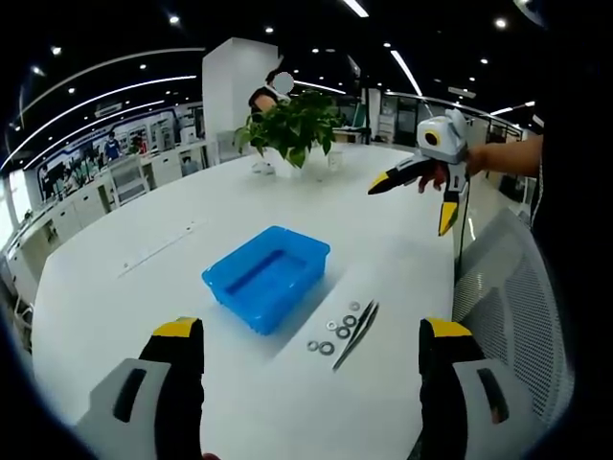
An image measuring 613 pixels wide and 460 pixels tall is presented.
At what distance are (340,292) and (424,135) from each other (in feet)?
0.91

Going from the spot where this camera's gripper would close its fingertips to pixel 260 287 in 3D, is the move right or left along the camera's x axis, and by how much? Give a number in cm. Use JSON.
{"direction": "left", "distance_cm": 8.3}

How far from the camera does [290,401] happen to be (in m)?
0.16

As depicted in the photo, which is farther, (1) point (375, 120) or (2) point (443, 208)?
(1) point (375, 120)

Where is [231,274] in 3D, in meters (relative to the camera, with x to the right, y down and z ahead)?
(-0.125, 0.068, 0.298)

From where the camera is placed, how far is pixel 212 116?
2993 millimetres

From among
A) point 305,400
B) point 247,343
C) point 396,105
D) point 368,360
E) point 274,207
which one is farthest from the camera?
point 396,105

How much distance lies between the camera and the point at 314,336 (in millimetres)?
234

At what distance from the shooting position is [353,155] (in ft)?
3.93

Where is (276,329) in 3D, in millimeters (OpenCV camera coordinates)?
(-46, 129, 243)

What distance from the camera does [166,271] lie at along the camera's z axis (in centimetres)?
32.1

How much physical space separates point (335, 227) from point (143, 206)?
2.457 ft

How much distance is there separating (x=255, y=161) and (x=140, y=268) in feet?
2.92

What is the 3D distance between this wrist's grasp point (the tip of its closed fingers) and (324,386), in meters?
0.13

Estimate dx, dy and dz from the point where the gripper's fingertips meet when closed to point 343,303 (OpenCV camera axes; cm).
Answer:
(4.4, 4.7, 16.5)

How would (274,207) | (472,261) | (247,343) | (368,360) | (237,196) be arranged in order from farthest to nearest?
(237,196) > (274,207) > (472,261) > (247,343) > (368,360)

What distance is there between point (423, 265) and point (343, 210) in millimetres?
263

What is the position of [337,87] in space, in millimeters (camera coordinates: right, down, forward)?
(741, -3971, 4558)

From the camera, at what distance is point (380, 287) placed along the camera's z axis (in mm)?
304

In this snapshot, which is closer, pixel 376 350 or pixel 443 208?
pixel 376 350

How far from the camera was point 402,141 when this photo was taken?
5.31 m

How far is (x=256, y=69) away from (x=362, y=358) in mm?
4160

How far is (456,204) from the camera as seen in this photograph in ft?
0.85

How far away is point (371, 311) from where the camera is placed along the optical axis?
26.5 cm

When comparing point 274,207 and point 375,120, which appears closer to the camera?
point 274,207

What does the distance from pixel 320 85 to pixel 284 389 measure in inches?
235.59

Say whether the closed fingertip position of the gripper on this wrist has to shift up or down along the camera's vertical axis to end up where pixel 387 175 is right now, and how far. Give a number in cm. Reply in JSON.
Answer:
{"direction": "up", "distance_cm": 15.5}
